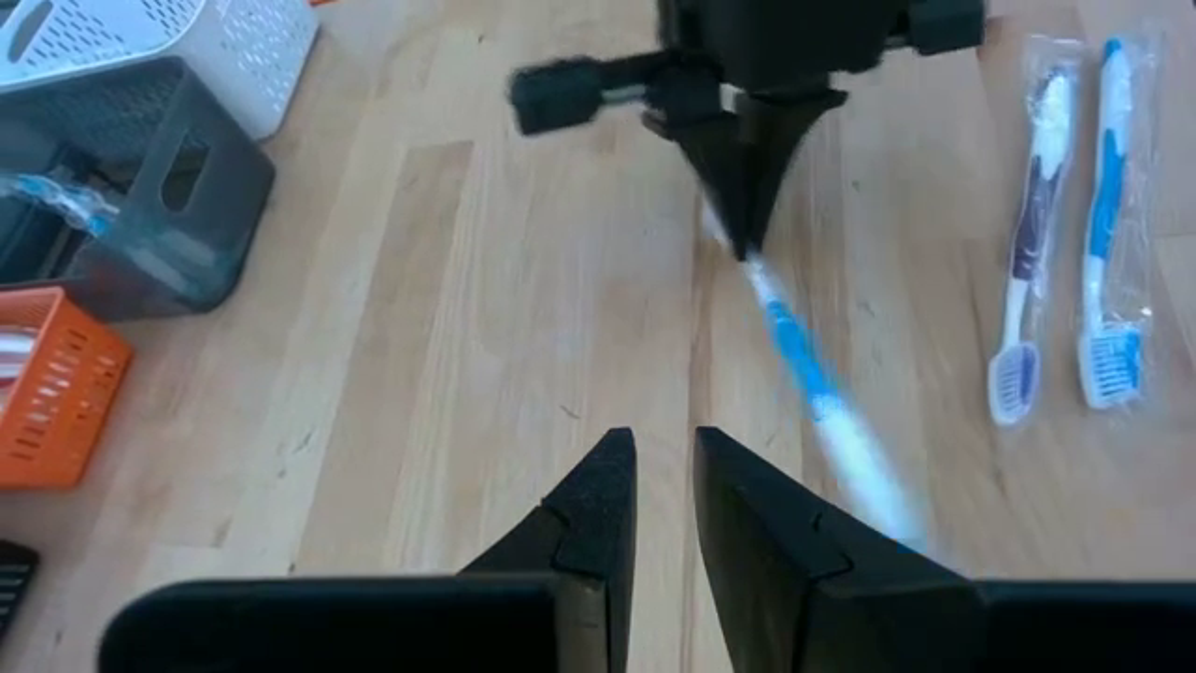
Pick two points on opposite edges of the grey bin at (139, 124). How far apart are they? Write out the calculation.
True size ≈ 15.6 cm
Opposite edges: (137, 64), (137, 316)
Size in the image = 316 - 64 = 252 px
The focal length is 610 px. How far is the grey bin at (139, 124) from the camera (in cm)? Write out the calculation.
Depth = focal length × true size / size in the image = 610 × 15.6 / 252 = 37.8 cm
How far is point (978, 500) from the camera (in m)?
0.226
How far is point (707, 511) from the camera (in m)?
0.093
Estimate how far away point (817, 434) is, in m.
0.252
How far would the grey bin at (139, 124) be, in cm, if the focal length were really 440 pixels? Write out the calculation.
Depth = focal length × true size / size in the image = 440 × 15.6 / 252 = 27.2 cm
